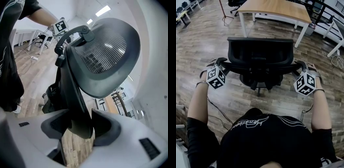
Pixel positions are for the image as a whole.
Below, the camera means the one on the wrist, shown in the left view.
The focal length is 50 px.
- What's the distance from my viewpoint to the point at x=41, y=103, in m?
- around 0.668m
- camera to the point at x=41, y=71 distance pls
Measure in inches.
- around 38.2in
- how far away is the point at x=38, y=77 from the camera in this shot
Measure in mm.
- around 841mm
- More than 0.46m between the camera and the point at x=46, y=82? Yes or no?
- yes
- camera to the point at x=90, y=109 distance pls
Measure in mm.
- around 1612mm
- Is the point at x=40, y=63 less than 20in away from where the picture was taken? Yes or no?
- no
